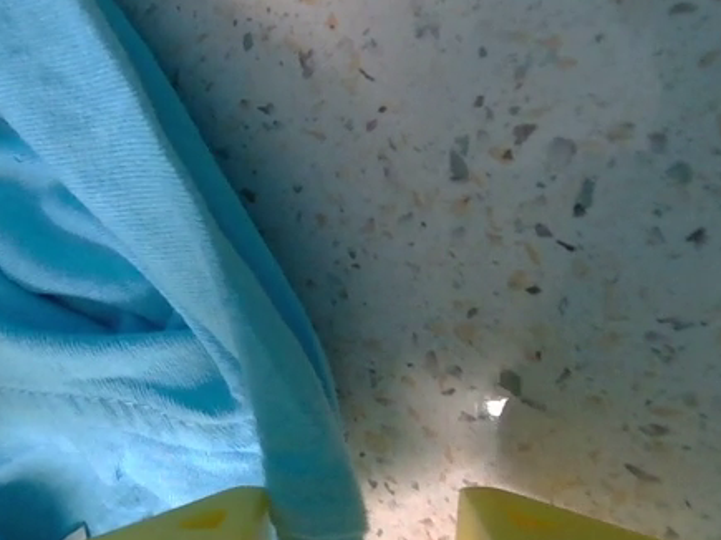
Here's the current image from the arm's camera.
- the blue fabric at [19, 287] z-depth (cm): 11.5
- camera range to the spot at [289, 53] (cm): 9.0
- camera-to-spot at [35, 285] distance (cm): 11.0
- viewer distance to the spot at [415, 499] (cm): 10.8
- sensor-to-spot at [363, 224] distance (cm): 9.4
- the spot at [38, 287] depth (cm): 11.0
